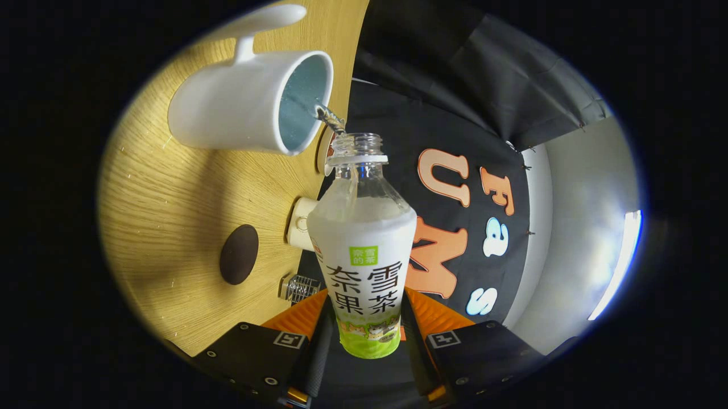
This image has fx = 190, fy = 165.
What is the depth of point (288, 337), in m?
0.063
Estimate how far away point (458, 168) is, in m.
0.813
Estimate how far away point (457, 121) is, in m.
0.899
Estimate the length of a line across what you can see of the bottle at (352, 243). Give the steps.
Actual size ≈ 5.0 cm
Edge pixels: (310, 237), (410, 251)
Apparent size = √((410 − 310)² + (251 − 237)²) = 101 px
